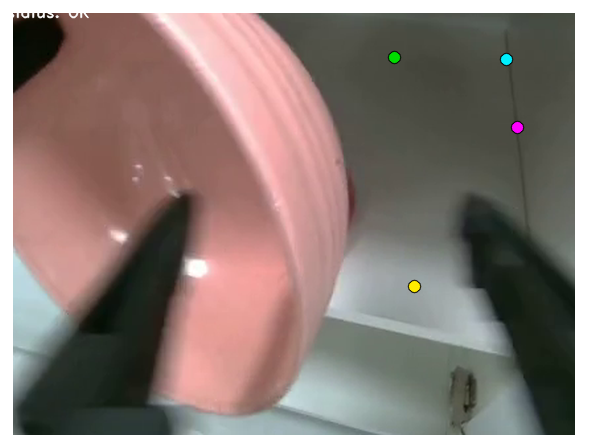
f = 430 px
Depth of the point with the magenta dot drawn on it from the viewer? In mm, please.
420
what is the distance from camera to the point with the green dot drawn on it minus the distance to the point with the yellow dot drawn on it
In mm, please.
162
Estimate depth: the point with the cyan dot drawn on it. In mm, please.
479
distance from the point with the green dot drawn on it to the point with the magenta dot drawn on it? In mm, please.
163
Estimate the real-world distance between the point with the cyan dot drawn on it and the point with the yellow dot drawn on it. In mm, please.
311
